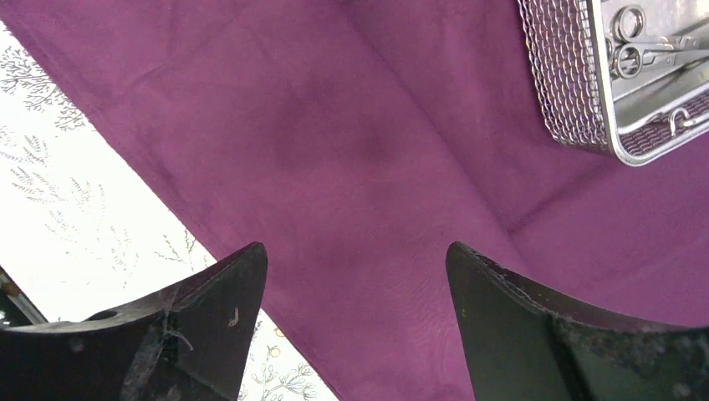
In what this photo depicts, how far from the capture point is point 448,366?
11.91 inches

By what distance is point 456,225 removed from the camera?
27.3cm

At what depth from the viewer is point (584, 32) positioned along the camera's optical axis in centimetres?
20.6

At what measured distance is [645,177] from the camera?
1.062ft

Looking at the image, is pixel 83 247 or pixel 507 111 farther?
pixel 507 111

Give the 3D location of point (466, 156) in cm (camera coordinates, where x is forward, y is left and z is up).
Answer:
(26.3, -7.9, 3.5)

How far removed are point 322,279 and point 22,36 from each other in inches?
8.15

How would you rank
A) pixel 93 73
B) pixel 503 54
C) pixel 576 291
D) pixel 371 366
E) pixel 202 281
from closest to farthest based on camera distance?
pixel 202 281, pixel 93 73, pixel 503 54, pixel 371 366, pixel 576 291

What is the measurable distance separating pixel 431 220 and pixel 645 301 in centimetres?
26.9

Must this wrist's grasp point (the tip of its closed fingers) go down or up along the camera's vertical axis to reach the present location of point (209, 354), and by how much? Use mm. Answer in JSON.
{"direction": "down", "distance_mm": 21}

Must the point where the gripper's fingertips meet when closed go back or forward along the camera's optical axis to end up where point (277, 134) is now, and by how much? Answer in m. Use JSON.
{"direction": "forward", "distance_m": 0.071}

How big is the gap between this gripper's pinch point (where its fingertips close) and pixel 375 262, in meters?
0.114

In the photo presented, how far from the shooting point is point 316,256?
245mm

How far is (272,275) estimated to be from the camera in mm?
240

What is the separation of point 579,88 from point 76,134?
295 mm

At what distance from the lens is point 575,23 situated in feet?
0.689

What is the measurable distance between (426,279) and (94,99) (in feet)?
0.785

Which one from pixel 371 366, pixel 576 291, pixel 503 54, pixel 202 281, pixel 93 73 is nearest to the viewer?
pixel 202 281

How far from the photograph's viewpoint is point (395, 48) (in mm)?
230

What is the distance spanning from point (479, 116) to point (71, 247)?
271 mm

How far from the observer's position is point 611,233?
1.069 feet

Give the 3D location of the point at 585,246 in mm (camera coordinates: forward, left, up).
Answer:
(320, -203, -38)

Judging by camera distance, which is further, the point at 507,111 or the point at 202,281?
the point at 507,111

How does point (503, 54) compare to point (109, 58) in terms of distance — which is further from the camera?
point (503, 54)

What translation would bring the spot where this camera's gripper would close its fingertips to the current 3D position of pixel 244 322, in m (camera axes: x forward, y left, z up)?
(-0.029, 0.037, -0.021)

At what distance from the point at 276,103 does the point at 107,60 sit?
0.088 m

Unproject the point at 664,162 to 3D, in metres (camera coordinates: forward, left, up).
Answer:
(0.327, -0.280, 0.039)
